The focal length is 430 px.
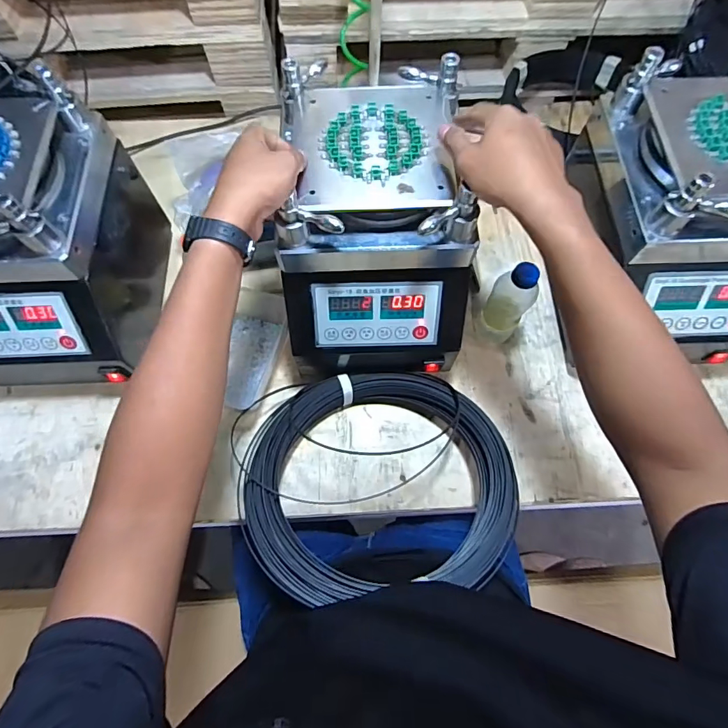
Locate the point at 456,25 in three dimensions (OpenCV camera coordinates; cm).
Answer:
(17.9, -65.2, 83.2)

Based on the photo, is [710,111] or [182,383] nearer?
[182,383]

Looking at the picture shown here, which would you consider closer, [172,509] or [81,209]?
[172,509]

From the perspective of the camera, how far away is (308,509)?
584 millimetres

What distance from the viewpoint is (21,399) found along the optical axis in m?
0.644

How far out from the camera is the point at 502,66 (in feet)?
3.097

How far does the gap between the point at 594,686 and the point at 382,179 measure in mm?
431

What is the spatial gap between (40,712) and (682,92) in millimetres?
756

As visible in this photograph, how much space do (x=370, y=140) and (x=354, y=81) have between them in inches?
21.81

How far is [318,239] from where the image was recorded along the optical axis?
0.462 metres

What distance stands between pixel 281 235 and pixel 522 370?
0.413m

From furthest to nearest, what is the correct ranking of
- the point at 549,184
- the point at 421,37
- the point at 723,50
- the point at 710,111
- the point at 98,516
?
1. the point at 421,37
2. the point at 723,50
3. the point at 710,111
4. the point at 549,184
5. the point at 98,516

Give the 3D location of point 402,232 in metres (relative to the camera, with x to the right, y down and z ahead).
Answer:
(0.041, -0.138, 0.455)

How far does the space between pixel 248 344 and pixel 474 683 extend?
1.721 feet

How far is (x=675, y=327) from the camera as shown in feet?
1.793

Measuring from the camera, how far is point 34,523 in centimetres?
58.1

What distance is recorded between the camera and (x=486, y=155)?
373mm

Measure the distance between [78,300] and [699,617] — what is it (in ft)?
2.068

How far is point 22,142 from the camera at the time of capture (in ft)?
1.535

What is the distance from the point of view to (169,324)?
0.336m

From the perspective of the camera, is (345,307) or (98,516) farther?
(345,307)

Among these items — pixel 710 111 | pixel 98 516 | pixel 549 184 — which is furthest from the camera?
pixel 710 111

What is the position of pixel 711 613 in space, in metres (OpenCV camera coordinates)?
(0.205, 0.147, 0.255)
